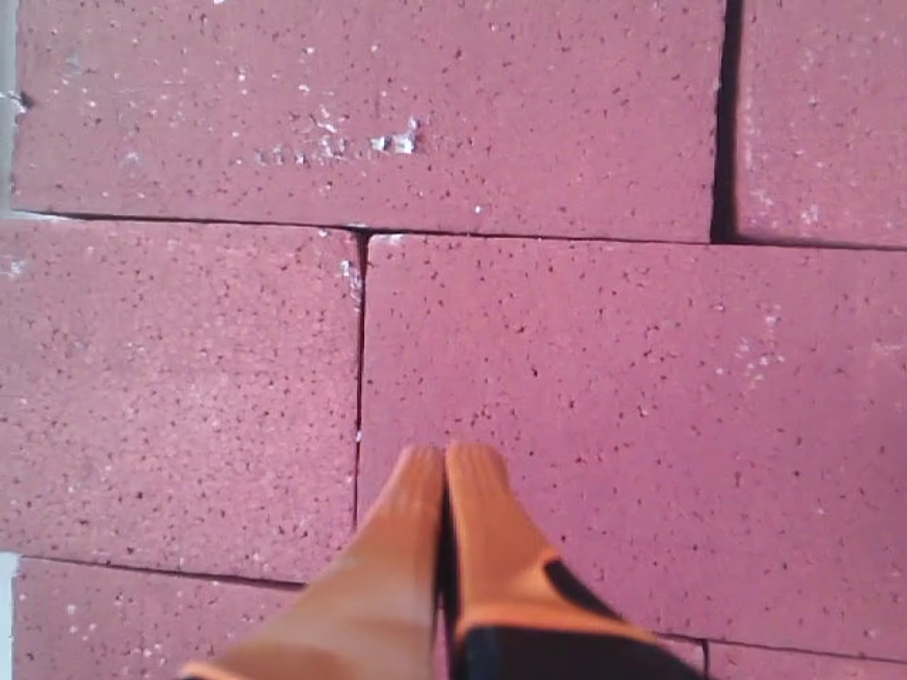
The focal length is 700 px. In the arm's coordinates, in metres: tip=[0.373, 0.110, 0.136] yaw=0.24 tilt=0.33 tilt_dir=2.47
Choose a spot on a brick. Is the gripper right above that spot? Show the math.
Brick: at (177, 357)
Spot straight below the gripper: (511, 381)
Offset right in the picture ~ -0.115 m
Offset up in the picture ~ 0.002 m
Picture right, in the arm's axes = (cos(yaw), sin(yaw)) = (cos(0.24), sin(0.24)) = (0.971, 0.238)
Picture up, in the arm's axes = (-sin(yaw), cos(yaw)) = (-0.238, 0.971)
Move = offset right * picture right + offset up * picture up = -0.115 * (0.971, 0.238) + 0.002 * (-0.238, 0.971) = (-0.112, -0.025) m
Target = tip + move = (0.373, 0.110) + (-0.112, -0.025) = (0.261, 0.085) m
Distance to move = sqrt((-0.112)**2 + (-0.025)**2) = 0.115 m
Lined up (within 0.02 m)? 0.115 >= 0.02, so no
